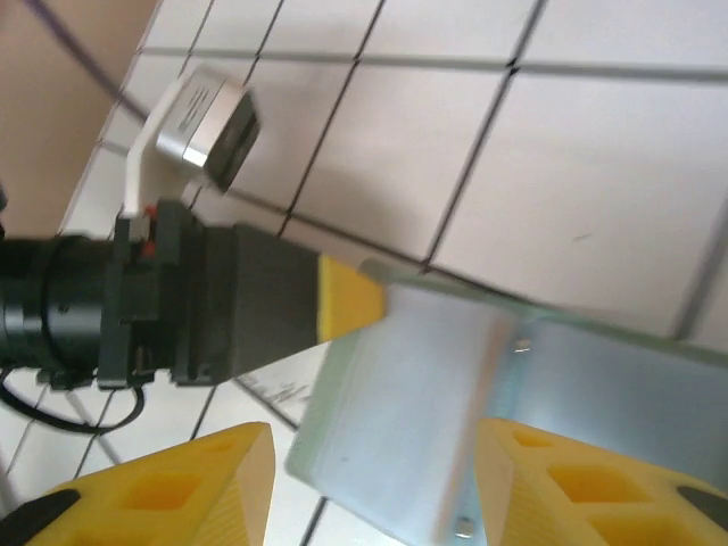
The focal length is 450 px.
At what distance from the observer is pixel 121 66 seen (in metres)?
0.47

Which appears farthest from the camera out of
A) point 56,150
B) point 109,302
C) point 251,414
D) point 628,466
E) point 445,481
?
point 56,150

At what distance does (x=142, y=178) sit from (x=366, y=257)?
4.19 inches

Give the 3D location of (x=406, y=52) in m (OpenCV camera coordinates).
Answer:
(0.024, -0.124, 0.246)

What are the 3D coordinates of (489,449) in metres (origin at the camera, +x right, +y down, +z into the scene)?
(0.023, 0.032, 0.083)

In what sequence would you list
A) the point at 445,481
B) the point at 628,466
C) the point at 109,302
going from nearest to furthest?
the point at 628,466, the point at 109,302, the point at 445,481

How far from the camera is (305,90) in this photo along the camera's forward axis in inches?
11.26

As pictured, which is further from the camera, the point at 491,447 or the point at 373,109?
the point at 373,109

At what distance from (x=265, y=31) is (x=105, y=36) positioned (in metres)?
0.25

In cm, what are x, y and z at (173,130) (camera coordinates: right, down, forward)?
(-7.5, -5.8, 17.7)

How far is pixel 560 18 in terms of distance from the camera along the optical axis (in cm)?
19.9

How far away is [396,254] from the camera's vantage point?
21.8cm

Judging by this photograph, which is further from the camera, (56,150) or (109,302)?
(56,150)

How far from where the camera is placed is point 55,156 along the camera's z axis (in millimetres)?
464

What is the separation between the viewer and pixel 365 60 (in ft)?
0.86

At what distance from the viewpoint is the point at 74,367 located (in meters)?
0.18

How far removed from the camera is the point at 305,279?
0.17 m

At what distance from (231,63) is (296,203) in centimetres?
15.7

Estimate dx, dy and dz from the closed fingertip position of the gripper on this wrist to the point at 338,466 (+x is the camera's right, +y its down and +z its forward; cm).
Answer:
(-1.3, 4.7, 9.9)

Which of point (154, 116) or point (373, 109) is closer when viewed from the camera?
point (154, 116)

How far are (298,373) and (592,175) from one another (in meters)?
0.16

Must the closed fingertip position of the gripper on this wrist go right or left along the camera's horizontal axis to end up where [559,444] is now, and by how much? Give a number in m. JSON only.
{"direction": "right", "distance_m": 0.031}

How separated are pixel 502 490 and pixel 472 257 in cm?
13.0

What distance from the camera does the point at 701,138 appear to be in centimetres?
15.8

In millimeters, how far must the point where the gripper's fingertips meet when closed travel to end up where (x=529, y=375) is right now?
91

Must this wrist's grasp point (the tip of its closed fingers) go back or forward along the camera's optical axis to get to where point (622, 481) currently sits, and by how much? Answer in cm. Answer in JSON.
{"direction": "back", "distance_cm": 2.7}

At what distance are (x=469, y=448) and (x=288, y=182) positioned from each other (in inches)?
7.21
